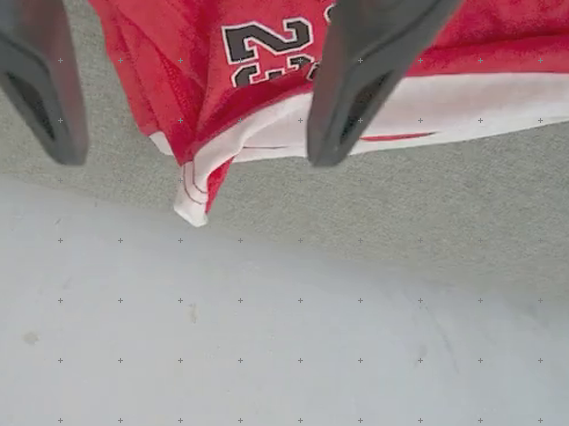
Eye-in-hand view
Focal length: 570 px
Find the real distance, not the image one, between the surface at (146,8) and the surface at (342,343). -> 15.3 in
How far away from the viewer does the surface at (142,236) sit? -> 18.9 in
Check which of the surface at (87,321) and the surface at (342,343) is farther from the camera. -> The surface at (342,343)
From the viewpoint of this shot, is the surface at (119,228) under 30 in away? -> Yes
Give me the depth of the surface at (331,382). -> 19.2 in
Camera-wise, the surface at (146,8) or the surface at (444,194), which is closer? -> The surface at (146,8)
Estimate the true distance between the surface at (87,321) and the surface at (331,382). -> 8.2 in
